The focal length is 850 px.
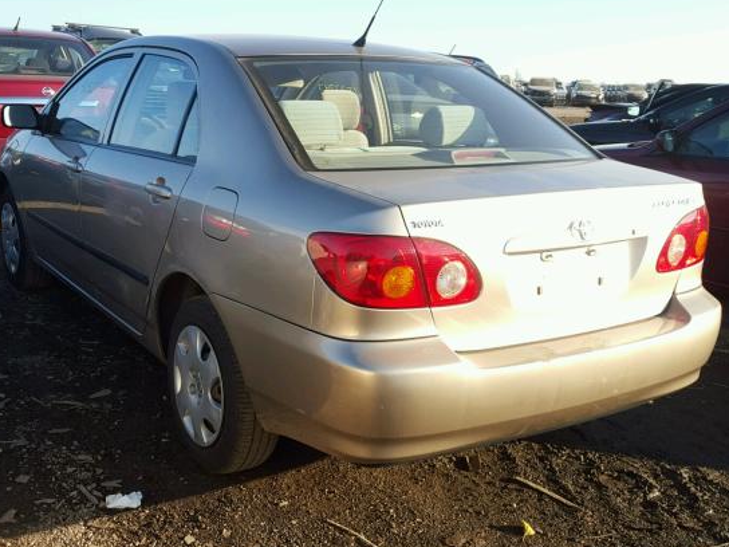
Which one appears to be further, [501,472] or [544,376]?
[501,472]

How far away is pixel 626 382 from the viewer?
111 inches

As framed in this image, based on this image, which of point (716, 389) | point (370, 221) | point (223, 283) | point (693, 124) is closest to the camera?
point (370, 221)

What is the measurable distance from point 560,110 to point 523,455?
29326 millimetres

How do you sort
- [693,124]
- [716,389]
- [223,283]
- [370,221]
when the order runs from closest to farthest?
1. [370,221]
2. [223,283]
3. [716,389]
4. [693,124]

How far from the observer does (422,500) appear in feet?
10.1

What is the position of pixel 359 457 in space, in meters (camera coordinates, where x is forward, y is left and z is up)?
(2.54, 0.01, -0.55)

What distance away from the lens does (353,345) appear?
243cm

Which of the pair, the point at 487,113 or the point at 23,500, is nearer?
the point at 23,500

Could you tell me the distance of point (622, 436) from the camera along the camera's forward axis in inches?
144

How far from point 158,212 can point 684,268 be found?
6.51ft

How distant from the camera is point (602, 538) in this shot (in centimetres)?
287

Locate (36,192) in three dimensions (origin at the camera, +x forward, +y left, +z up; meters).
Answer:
(4.83, 1.88, 0.47)

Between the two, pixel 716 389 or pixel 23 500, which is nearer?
pixel 23 500

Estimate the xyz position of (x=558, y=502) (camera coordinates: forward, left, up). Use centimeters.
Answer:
(310, -71, -84)

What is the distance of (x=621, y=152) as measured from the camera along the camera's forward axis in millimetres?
6004

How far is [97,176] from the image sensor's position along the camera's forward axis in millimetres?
3901

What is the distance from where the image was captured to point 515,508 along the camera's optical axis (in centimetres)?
305

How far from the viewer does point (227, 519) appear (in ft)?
9.55

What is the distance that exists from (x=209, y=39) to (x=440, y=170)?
1284 millimetres

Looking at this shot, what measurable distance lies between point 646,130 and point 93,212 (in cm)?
759

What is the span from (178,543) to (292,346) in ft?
2.62

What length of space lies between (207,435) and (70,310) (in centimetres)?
235
